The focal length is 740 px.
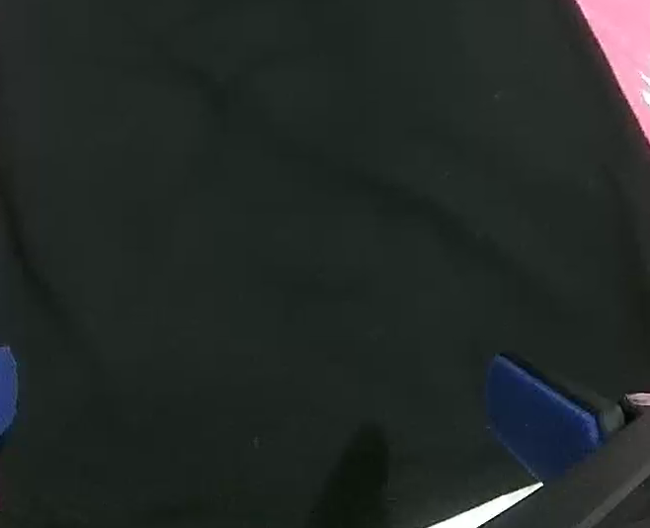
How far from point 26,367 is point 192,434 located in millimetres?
47

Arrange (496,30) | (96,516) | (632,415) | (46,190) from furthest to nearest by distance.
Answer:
(496,30), (46,190), (96,516), (632,415)

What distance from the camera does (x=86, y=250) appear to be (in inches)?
7.78

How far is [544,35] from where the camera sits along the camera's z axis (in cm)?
26.5

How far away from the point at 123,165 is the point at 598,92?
0.173m

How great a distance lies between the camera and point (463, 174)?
0.780 ft

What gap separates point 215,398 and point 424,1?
0.526ft

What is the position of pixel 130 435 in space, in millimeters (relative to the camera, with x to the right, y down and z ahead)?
(-49, 45, 185)

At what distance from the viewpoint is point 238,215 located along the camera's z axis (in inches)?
8.42

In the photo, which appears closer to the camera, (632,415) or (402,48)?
(632,415)

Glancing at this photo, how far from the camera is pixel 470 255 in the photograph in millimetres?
229

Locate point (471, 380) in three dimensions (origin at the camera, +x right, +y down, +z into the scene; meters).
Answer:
(0.044, 0.035, 0.218)

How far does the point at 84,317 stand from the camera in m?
0.192

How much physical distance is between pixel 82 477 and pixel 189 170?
0.305ft

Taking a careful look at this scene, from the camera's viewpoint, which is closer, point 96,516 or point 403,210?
point 96,516

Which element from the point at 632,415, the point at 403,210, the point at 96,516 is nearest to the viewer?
the point at 632,415

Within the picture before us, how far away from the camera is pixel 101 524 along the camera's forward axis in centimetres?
17.5

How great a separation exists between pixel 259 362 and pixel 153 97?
8.7 cm

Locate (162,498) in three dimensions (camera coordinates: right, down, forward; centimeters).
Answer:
(-4.1, 6.1, 18.2)

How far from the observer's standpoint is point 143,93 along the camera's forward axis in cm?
21.9

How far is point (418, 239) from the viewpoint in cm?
22.7

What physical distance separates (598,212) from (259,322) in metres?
0.124

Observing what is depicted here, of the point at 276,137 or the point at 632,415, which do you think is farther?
the point at 276,137
